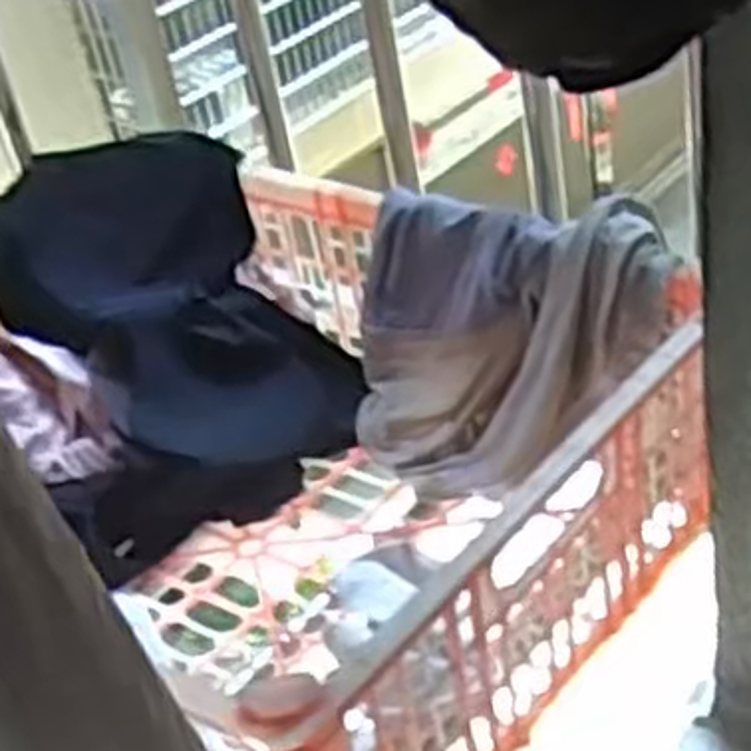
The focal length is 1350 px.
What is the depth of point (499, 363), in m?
0.719
